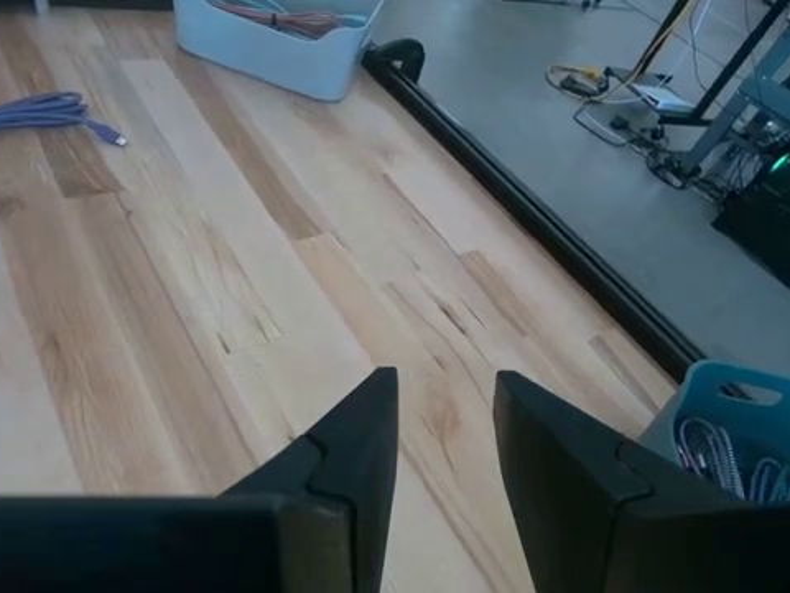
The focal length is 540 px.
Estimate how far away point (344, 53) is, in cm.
53.0
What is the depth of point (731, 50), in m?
3.26
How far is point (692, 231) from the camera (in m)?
2.57
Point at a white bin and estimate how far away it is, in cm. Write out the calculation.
Location: (306, 65)
Edges: (186, 50), (362, 50)
Size in pixels = 362 − 186 = 176 px
Real size ≈ 18.0 cm
Distance from the camera = focal length × real size ÷ size in pixels = 540 × 18.0 ÷ 176 = 55.2 cm
